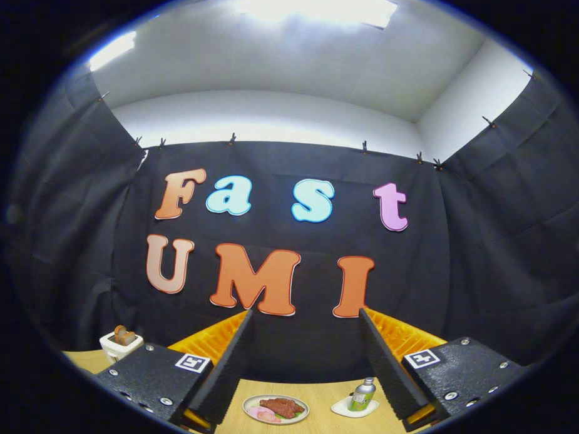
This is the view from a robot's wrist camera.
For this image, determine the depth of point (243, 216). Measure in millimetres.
870 mm
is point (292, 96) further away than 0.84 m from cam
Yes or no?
yes
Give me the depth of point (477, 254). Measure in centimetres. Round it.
59 cm
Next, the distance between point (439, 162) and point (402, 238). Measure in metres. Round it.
0.62 m
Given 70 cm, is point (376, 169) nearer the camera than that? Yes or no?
no
